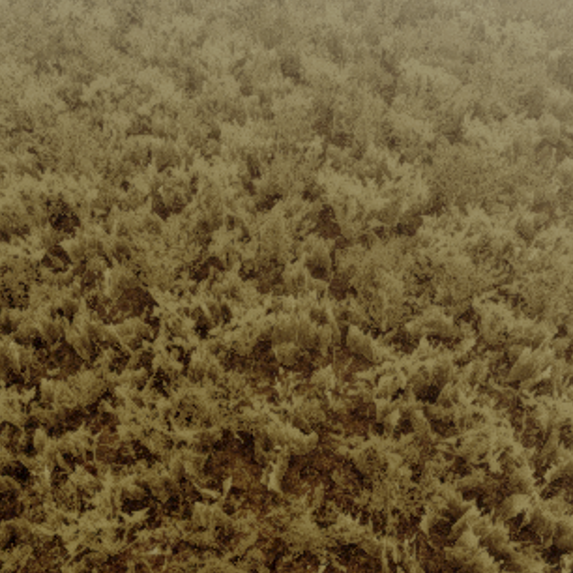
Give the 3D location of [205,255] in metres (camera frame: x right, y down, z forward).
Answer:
(-0.78, -0.30, 5.54)

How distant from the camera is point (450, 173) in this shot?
5990 millimetres

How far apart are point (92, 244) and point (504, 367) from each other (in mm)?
3678

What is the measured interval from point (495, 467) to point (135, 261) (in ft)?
10.2

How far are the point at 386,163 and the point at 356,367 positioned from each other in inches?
91.5

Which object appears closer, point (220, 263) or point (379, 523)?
point (379, 523)

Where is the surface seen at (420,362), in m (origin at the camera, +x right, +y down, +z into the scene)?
(0.88, 0.50, 4.27)

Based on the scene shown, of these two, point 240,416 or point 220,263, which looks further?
point 220,263

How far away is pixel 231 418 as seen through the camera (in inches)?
178

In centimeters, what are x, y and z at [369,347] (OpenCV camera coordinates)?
(62, 45, 481)

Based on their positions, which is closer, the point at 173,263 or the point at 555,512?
the point at 555,512

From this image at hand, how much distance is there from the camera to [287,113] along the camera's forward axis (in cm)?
624

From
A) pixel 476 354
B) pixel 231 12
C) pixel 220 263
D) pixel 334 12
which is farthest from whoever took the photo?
pixel 231 12

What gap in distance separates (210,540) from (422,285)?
8.46 feet

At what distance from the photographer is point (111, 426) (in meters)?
4.43

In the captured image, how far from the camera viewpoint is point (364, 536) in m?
3.88

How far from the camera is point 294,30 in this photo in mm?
7598

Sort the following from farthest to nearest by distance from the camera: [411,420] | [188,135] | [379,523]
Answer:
[188,135] > [411,420] > [379,523]

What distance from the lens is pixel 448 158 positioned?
18.4ft

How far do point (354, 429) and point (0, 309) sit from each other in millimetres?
3171

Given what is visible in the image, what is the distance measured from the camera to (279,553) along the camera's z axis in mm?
3943

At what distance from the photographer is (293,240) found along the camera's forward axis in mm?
5475

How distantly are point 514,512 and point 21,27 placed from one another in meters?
8.09
